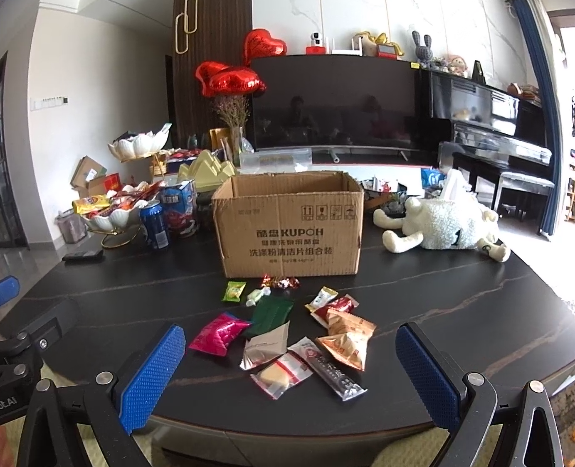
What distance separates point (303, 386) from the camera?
0.25 m.
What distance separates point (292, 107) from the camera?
1.68 m.
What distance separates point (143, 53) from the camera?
2.52 m.
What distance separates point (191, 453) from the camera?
0.21 m.
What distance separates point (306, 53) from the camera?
1.49 m.
